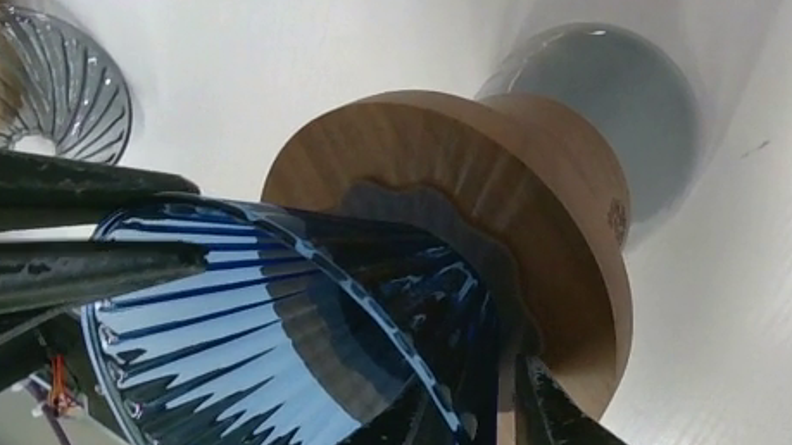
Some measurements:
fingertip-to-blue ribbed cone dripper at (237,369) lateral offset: 6.1 cm left.
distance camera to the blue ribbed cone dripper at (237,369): 16.6 cm.
